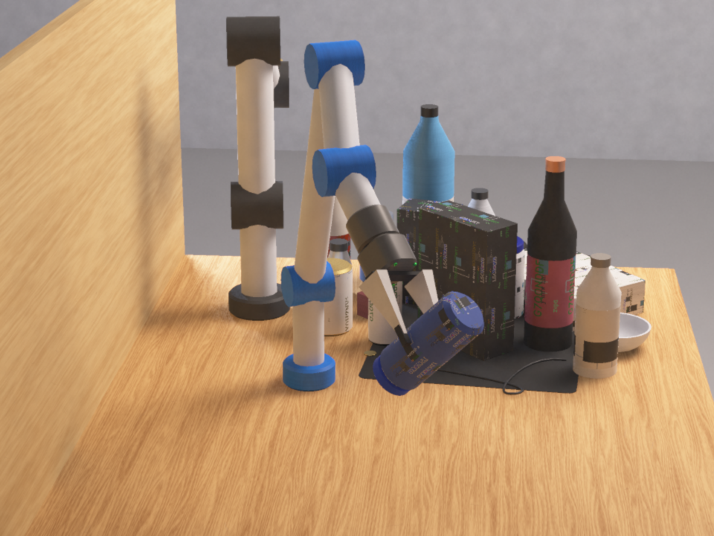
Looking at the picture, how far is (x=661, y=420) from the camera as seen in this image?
2.265 meters

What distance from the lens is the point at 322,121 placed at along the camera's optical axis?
206.0 centimetres

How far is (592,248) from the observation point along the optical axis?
5089 mm

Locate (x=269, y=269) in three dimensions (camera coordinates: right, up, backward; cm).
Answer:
(-14.3, -0.2, -262.2)

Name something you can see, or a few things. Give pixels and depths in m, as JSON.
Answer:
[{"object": "bottle", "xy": [597, 321], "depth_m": 2.371}]

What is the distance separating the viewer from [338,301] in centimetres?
254.1

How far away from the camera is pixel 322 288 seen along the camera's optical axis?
7.605 ft

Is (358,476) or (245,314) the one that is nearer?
(358,476)

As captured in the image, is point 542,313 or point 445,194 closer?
point 542,313

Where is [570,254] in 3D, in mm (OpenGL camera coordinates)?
(328, 20, -2456)

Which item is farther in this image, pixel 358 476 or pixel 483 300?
pixel 483 300

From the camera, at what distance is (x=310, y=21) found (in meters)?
6.000

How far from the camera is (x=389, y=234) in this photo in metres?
1.951

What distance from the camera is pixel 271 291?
8.656 ft

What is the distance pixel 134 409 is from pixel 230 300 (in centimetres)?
38.9

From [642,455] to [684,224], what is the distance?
3.255 metres

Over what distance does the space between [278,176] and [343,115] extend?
12.502ft

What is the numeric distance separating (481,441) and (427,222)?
16.96 inches
